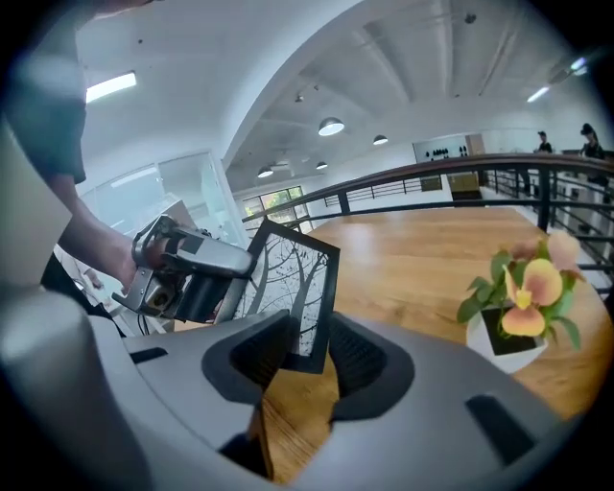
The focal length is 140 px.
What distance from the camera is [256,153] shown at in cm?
408.9

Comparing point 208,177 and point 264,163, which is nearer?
point 208,177

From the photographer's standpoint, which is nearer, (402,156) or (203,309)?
(203,309)

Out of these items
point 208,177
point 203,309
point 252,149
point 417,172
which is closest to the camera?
point 203,309

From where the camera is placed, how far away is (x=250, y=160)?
418.1 cm

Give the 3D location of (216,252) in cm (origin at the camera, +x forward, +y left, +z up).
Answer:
(12.1, 8.6, -1.1)

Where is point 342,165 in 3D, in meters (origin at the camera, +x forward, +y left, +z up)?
(5.735, -1.475, 3.260)

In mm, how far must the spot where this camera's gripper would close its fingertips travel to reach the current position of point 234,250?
80

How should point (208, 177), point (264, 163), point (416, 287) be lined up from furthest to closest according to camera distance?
point (264, 163)
point (208, 177)
point (416, 287)

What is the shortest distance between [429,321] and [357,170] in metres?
6.42

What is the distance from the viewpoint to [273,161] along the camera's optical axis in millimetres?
4626

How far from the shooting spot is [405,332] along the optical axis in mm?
64

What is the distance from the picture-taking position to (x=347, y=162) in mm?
5567

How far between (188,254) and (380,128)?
615.1cm

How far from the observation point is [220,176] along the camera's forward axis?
84.04 inches

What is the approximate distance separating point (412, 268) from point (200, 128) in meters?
3.25

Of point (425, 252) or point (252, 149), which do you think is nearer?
point (425, 252)

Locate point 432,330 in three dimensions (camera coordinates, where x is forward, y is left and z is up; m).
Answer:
(0.139, -0.165, -0.120)

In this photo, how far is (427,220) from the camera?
1.535 feet

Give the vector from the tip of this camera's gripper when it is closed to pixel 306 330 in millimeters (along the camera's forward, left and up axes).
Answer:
(11, -5, -27)

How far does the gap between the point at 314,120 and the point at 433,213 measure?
451.2 centimetres

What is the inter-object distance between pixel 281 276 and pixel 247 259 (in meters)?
0.04

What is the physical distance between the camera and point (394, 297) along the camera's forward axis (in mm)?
220

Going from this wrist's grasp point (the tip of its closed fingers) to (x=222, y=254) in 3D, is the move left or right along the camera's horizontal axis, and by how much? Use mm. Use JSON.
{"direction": "left", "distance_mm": 73}

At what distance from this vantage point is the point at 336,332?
0.09m

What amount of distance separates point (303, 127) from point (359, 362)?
5.01m

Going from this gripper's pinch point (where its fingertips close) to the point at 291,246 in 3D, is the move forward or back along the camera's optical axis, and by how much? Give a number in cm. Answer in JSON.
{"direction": "forward", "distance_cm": 5.1}
